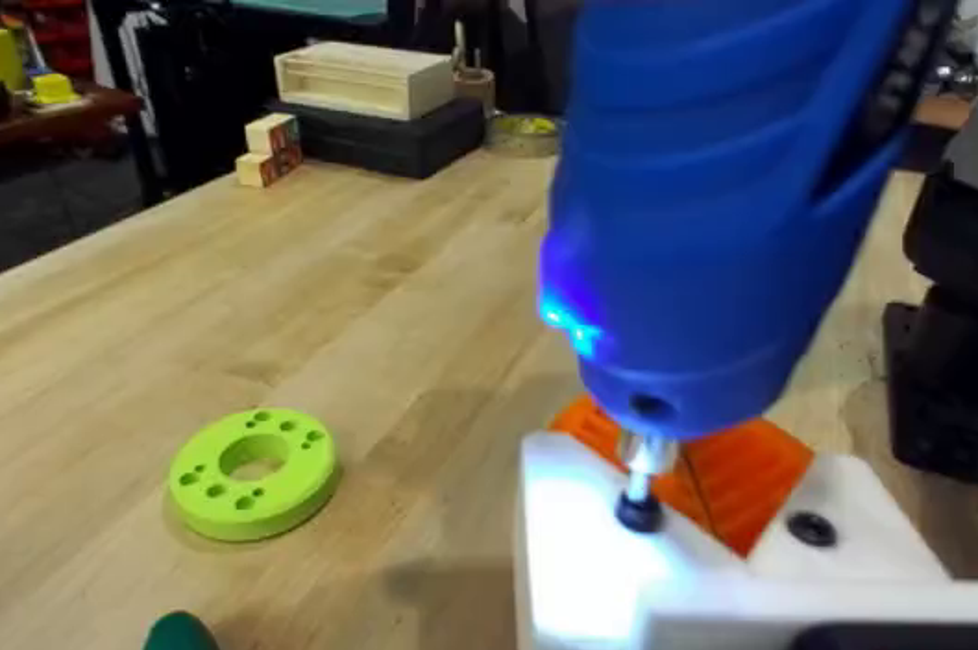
Along the viewing direction, how far away is the wooden box seen at (374,82)?
Answer: Looks like 77 cm.
What does the wooden box seen at (374,82) measure lengthwise?
Answer: around 22 cm
